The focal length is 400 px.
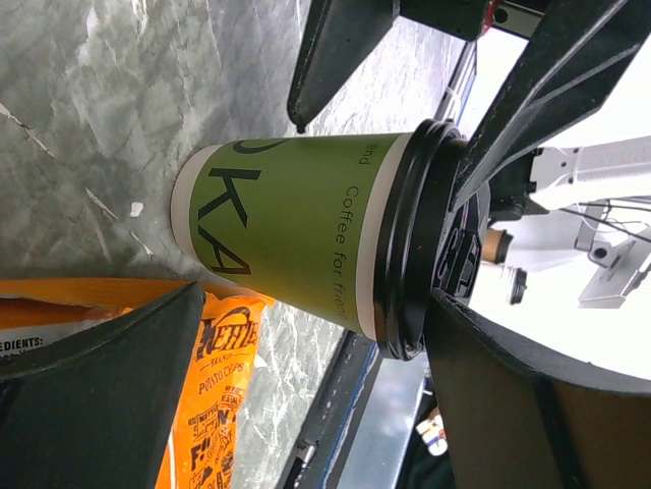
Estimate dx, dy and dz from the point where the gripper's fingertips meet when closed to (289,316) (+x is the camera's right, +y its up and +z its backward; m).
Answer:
(-0.019, -0.032, -0.138)

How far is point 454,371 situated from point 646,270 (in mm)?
770

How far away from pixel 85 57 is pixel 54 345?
97 mm

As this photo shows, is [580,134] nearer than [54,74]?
No

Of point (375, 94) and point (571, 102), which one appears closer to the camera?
point (571, 102)

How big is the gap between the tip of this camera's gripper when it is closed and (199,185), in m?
0.07

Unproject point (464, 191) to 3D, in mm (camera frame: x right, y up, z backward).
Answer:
(45, 18, -126)

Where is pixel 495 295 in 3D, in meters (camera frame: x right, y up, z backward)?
(0.387, -0.110, -0.894)

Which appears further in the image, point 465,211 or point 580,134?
point 580,134

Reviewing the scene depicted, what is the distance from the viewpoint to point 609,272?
2.803ft

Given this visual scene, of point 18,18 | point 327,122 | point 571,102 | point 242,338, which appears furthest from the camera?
point 327,122

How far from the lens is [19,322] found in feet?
0.34

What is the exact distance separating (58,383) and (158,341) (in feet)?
0.14

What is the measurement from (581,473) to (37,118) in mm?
160

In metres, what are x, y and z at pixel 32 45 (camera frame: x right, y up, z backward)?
(-0.087, 0.060, -0.117)

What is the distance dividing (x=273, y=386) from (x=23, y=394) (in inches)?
9.27

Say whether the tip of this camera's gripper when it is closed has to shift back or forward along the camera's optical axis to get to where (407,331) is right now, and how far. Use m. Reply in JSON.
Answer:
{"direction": "back", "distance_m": 0.019}

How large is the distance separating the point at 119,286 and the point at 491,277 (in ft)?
2.90

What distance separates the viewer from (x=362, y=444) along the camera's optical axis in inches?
20.28

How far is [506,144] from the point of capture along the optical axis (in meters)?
0.13

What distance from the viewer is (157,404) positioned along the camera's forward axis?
0.11 meters

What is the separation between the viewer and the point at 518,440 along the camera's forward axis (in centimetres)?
7.3

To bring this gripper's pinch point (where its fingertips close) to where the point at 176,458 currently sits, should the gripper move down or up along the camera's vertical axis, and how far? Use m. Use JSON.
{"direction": "down", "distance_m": 0.070}

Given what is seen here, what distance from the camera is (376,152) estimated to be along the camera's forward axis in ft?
0.43

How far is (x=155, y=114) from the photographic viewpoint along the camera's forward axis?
15.8 centimetres

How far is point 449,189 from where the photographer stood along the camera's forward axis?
11.9 cm

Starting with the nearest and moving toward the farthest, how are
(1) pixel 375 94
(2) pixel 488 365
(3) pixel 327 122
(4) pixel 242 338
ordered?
(2) pixel 488 365, (4) pixel 242 338, (3) pixel 327 122, (1) pixel 375 94
